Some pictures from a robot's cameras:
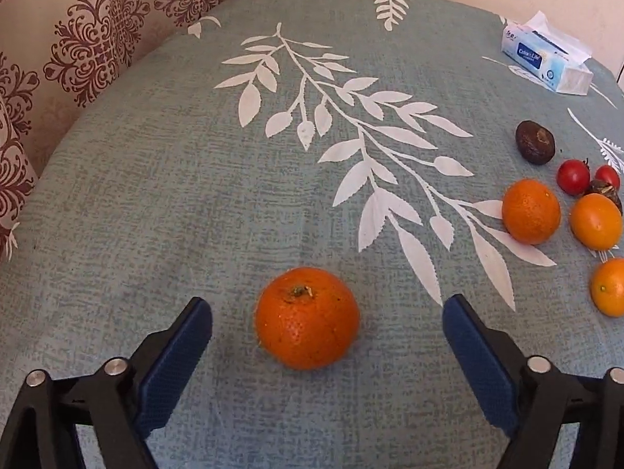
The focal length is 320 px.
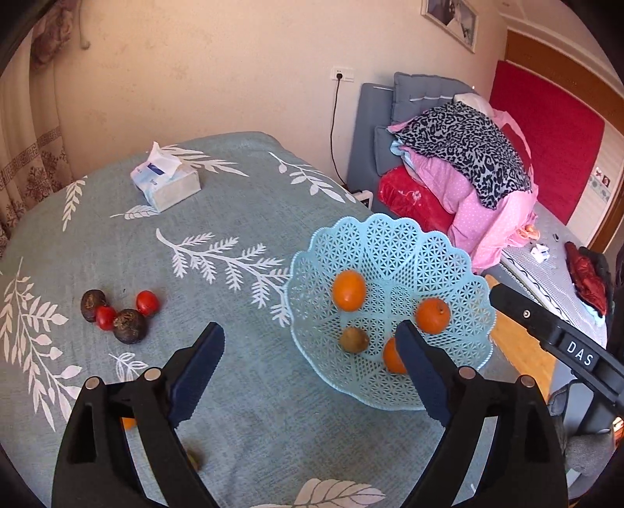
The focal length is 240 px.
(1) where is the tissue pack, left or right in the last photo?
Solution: left
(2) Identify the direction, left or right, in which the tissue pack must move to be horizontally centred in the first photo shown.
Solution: left
